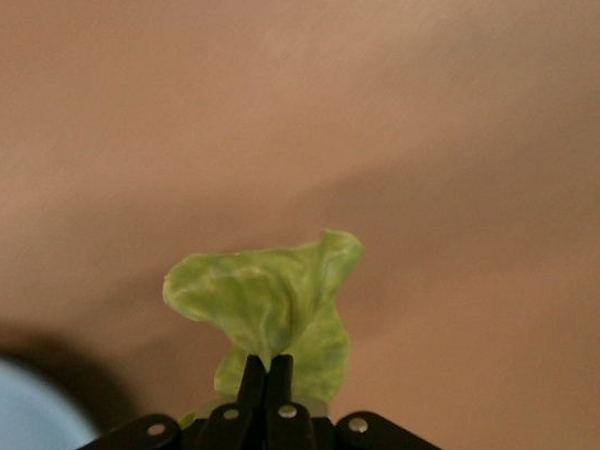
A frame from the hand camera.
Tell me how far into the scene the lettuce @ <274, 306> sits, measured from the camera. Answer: 15.7 cm
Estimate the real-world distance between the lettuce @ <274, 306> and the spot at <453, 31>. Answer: 19.0 cm
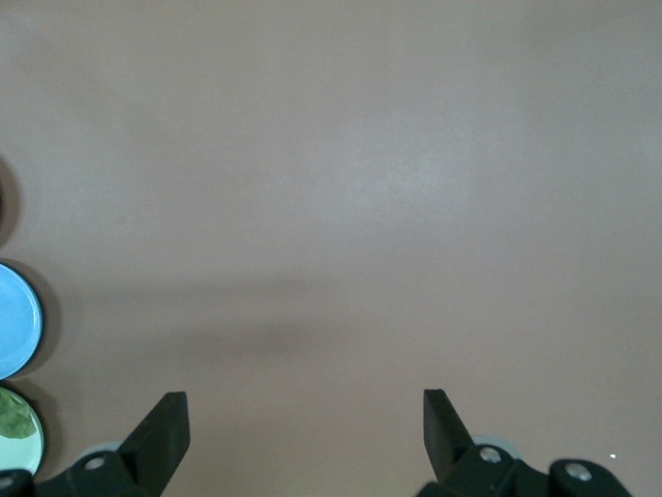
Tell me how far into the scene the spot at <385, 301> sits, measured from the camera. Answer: 64.0 cm
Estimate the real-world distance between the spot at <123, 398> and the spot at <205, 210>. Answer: 33.9 cm
